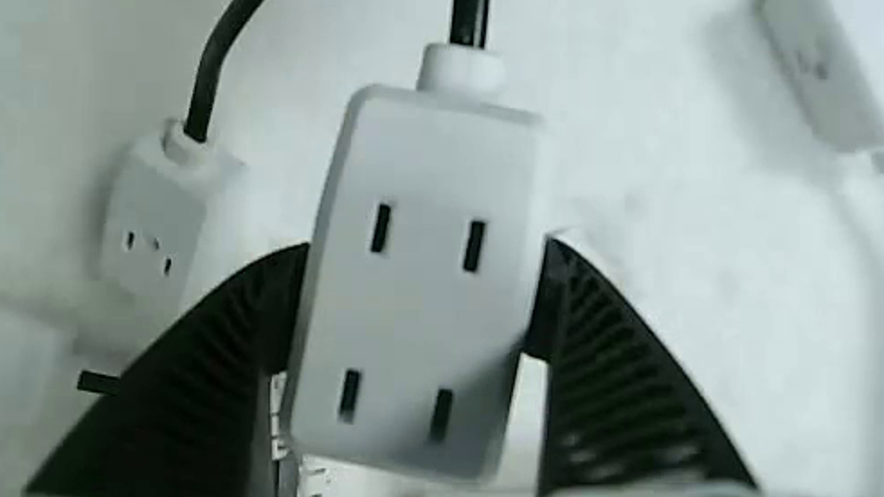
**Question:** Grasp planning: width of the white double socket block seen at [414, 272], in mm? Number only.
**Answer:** 33

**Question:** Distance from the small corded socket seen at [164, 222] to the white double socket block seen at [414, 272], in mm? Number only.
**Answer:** 121

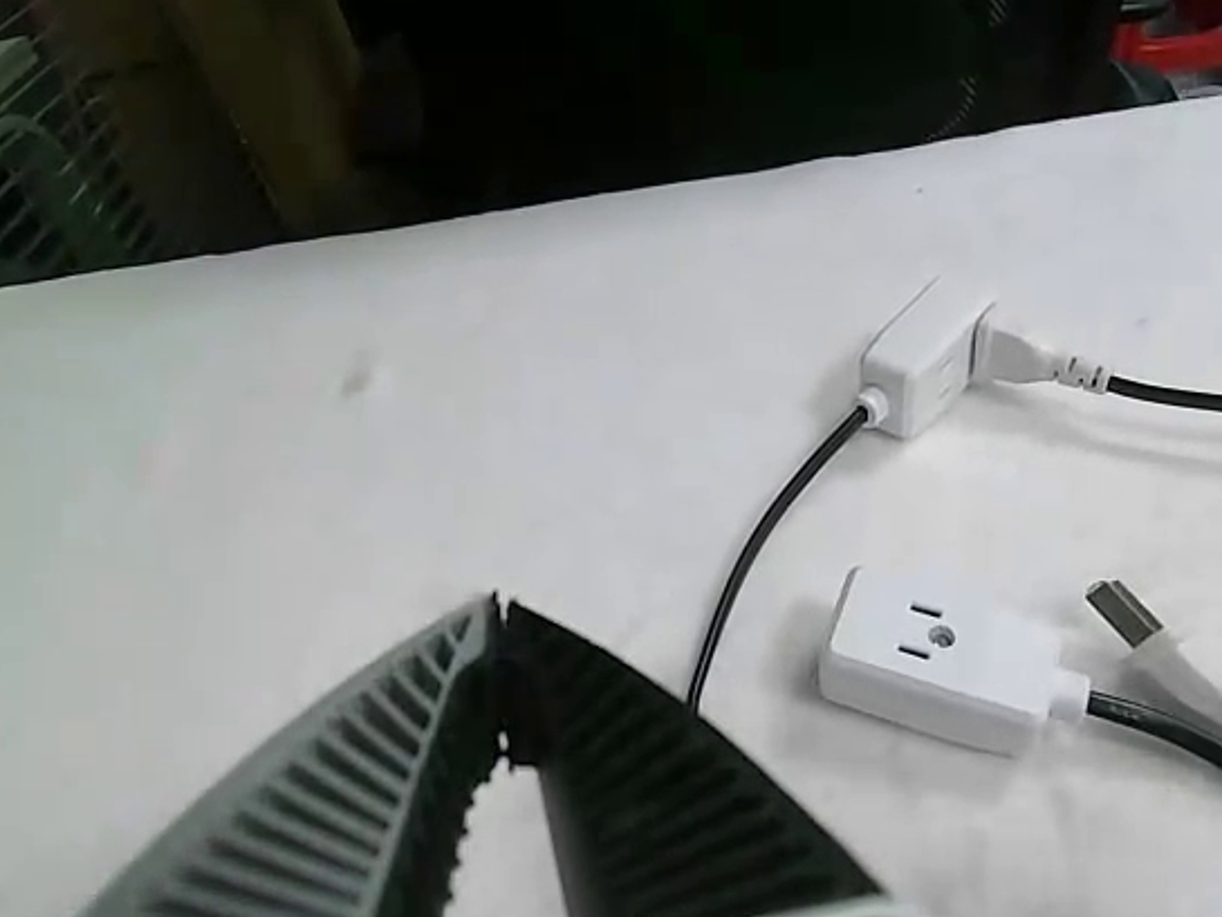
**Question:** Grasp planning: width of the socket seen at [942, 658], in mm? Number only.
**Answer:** 34

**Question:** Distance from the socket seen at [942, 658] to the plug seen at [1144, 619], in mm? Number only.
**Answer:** 46

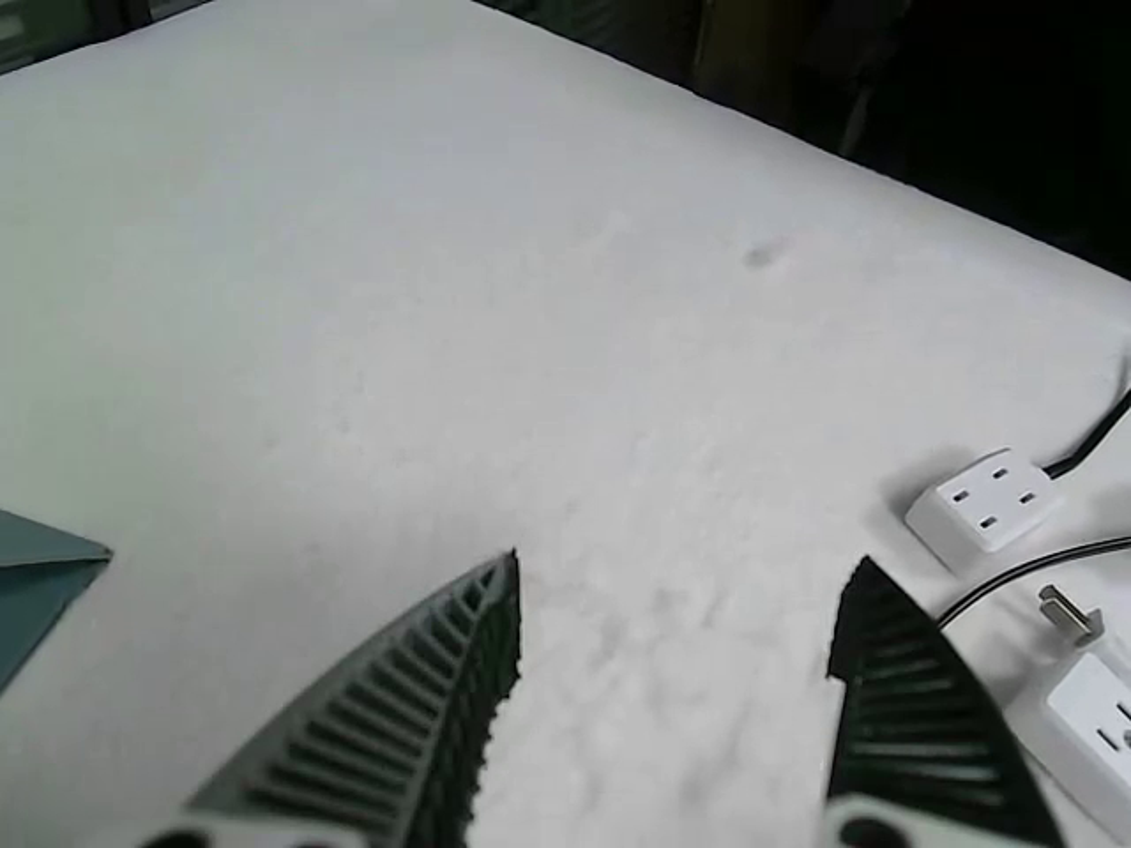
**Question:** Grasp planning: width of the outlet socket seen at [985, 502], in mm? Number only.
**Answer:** 28

